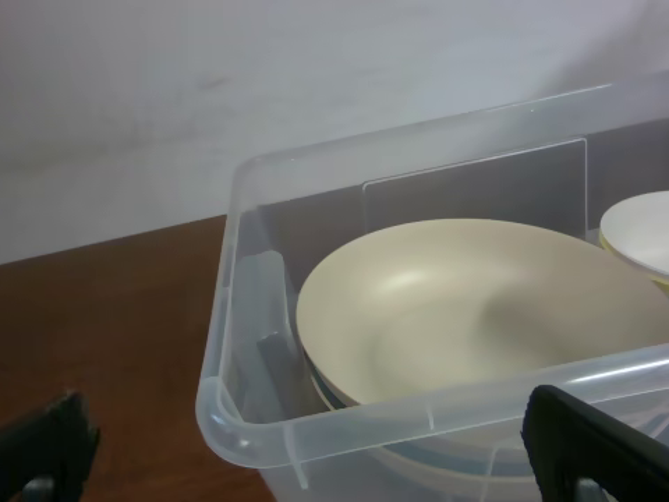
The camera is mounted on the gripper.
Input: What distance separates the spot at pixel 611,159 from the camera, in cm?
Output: about 39.6 cm
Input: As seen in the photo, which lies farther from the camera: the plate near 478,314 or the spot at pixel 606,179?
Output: the spot at pixel 606,179
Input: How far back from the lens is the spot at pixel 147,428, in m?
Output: about 0.312 m
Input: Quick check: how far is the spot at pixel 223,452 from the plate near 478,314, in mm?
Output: about 231 mm
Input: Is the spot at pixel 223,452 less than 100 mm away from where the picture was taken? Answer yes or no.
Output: no
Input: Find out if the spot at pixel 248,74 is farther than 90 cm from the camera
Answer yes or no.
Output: no
